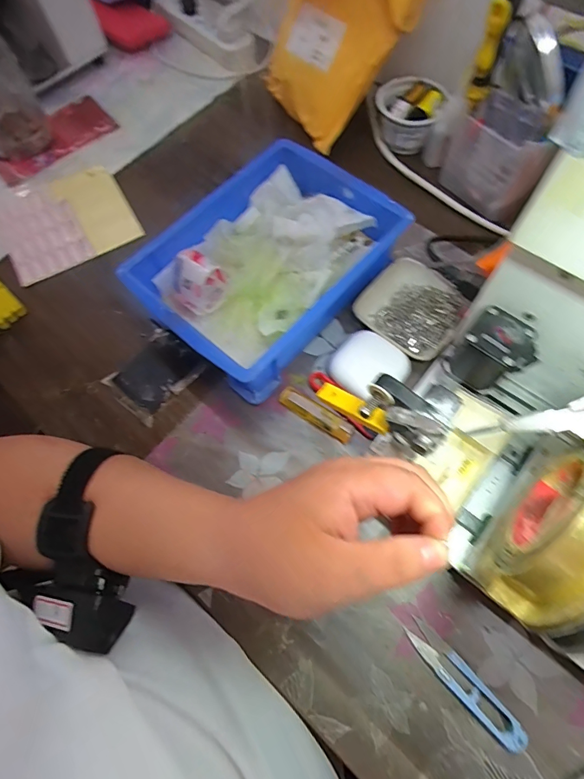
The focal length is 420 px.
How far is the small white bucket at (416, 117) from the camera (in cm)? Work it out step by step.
Endpoints: (410, 76), (410, 155)
Physical span ≈ 9.8 cm
Span in pixels = 155 - 76 = 79 px
Distance from the camera = focal length · physical span / span in pixels = 420 · 9.8 / 79 = 52.1 cm
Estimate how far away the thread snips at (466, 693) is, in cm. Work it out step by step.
Endpoints: (404, 626), (519, 753)
Physical span ≈ 13.0 cm
Span in pixels = √((519 - 404)² + (753 - 626)²) = 171 px
Distance from the camera = focal length · physical span / span in pixels = 420 · 13.0 / 171 = 31.9 cm
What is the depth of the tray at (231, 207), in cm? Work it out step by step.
Endpoints: (348, 173), (191, 349)
Physical span ≈ 24.7 cm
Span in pixels = √((348 - 191)² + (349 - 173)²) = 236 px
Distance from the camera = focal length · physical span / span in pixels = 420 · 24.7 / 236 = 44.0 cm
